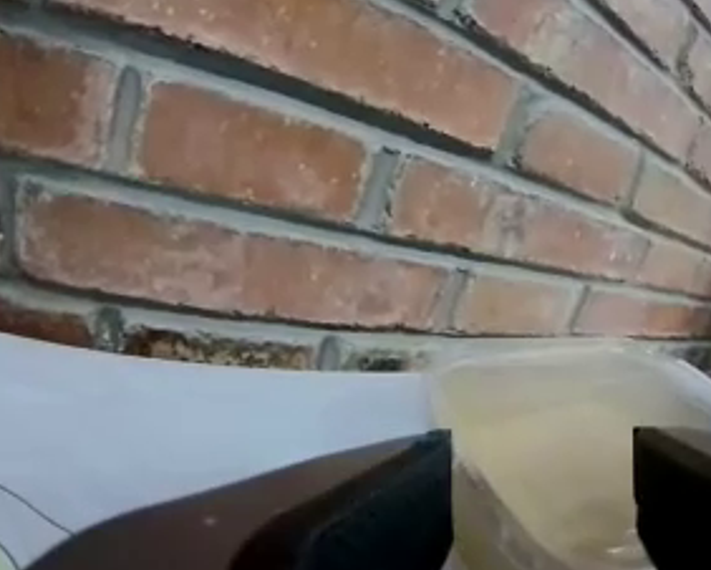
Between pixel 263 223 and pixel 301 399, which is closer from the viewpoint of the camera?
pixel 263 223

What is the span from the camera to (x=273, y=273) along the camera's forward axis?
0.701ft

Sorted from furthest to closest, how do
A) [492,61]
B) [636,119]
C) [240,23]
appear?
[636,119] > [492,61] > [240,23]

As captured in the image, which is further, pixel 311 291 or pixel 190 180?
pixel 311 291

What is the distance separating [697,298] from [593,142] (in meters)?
0.289

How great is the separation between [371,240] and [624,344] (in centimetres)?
28.7

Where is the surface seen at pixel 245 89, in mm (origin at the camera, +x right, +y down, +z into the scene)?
(-54, -84, 171)

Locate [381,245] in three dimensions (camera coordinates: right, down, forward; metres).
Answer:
(0.014, -0.022, 0.217)

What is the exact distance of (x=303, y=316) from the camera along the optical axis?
0.748 ft

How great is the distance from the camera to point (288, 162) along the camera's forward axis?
0.189m

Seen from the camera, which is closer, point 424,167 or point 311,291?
point 424,167

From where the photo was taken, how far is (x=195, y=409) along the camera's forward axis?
7.94 inches

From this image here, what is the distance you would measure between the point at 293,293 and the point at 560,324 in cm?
20.6

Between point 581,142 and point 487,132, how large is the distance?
2.88 inches

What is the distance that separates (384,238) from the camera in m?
0.216

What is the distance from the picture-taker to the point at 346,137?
187 mm

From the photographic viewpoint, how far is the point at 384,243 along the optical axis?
217mm

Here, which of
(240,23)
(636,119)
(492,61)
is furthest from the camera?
(636,119)

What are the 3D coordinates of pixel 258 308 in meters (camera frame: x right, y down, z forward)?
(-0.052, 0.013, 0.221)

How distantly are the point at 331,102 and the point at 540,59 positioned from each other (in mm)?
121

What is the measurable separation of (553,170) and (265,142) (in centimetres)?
16.9

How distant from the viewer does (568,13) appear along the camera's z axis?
0.544 ft

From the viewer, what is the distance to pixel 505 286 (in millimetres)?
248
